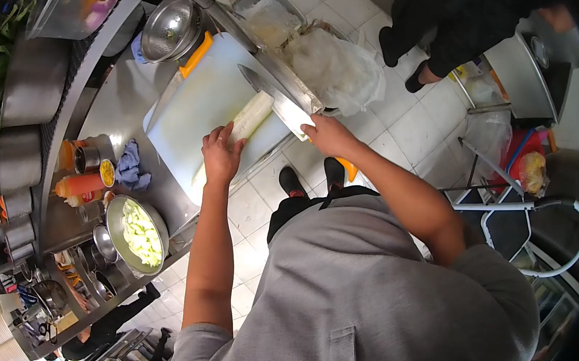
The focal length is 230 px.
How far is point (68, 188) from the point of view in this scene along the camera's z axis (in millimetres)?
526

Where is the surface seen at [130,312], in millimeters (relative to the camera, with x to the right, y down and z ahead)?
(-1457, 1295, 1442)

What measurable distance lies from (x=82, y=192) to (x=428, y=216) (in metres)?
1.080

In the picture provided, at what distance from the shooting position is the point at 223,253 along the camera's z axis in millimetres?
389

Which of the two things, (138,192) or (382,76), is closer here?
(138,192)

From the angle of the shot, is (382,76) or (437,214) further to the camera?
(382,76)

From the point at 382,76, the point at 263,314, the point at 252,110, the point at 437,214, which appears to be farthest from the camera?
the point at 382,76

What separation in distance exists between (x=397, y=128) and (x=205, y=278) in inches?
50.19

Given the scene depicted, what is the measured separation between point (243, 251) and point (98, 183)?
3.747 ft

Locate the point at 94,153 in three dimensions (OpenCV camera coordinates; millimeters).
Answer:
(-791, -104, 654)

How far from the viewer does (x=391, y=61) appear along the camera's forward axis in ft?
3.487

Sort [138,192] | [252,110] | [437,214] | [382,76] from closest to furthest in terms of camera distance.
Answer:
[437,214]
[252,110]
[138,192]
[382,76]

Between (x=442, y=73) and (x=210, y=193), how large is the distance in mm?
991

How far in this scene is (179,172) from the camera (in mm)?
578

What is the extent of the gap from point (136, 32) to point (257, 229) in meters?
1.366

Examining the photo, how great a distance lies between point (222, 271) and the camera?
369 mm

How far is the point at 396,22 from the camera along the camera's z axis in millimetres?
681

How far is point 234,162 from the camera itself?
47.3 cm

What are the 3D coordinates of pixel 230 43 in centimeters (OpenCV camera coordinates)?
(-14.2, -34.8, 47.8)

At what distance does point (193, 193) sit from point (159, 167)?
0.183 m

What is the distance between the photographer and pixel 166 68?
1.824 feet

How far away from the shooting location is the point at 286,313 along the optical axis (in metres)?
0.252
